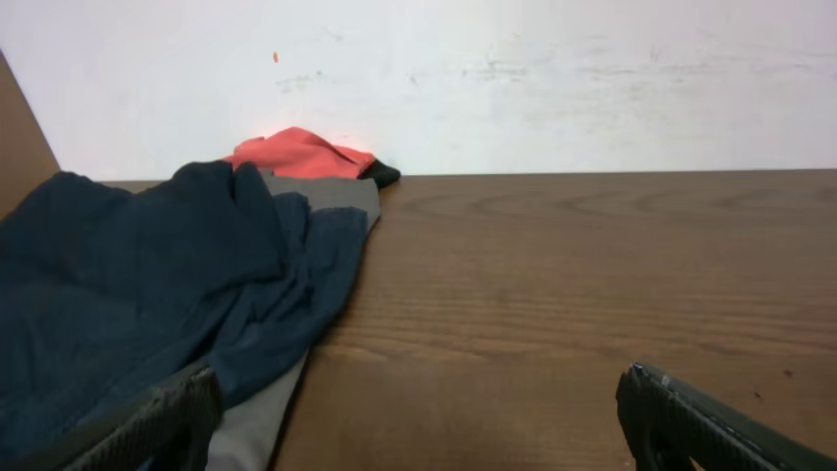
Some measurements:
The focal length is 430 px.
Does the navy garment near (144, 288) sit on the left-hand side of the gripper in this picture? yes
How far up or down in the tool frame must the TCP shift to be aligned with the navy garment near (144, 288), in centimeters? 10.3 cm down
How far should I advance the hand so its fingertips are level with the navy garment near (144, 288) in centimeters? roughly 19.6 cm
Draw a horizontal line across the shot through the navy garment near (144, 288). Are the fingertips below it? yes
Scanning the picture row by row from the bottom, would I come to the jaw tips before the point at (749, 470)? no
